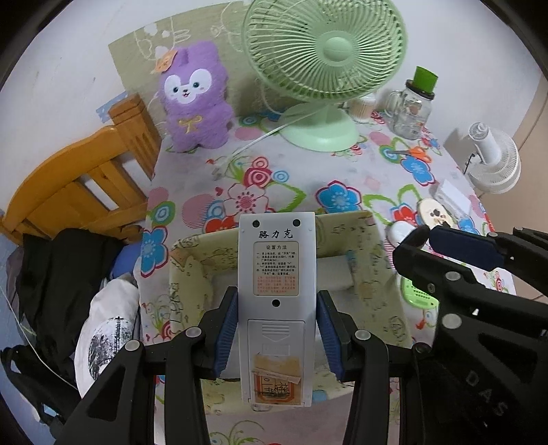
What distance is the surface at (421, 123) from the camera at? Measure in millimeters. 339 mm
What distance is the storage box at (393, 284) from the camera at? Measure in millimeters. 161 mm
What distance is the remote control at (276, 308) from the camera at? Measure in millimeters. 108 mm
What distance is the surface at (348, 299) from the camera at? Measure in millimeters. 238 mm
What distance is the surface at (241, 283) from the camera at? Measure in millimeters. 113 mm
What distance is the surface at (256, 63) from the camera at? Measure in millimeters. 201 mm
